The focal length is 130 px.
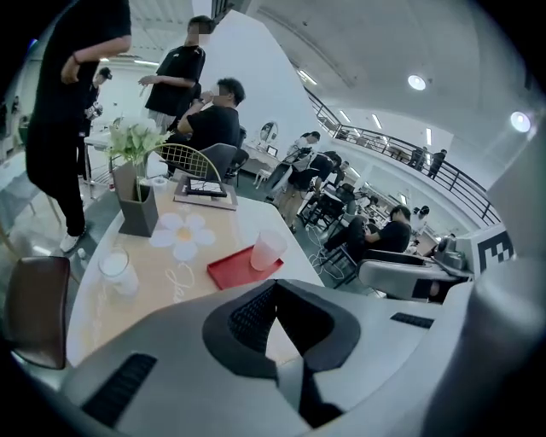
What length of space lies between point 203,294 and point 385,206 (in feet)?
16.901

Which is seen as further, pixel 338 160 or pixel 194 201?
pixel 338 160

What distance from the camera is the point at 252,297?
0.235 ft

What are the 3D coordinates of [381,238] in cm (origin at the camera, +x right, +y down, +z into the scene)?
(100.4, 19.1, 99.1)

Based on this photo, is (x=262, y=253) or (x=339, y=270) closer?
(x=262, y=253)

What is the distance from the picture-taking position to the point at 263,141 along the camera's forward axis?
2.858 meters

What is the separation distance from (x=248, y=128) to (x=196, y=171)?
2.454 metres

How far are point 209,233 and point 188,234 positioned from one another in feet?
0.193

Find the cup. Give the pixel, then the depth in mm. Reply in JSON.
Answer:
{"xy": [267, 249], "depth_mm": 295}

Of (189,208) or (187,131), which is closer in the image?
(189,208)

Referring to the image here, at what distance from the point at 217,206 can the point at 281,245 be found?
0.975 feet

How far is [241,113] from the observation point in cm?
224.6

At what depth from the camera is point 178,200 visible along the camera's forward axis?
1.248ft

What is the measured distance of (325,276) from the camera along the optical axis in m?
1.443

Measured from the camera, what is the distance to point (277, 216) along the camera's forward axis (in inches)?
25.06

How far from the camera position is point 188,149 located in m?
0.671

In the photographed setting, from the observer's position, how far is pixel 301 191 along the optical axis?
1.598 metres

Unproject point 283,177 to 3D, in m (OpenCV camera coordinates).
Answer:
(0.108, -0.462, 1.408)
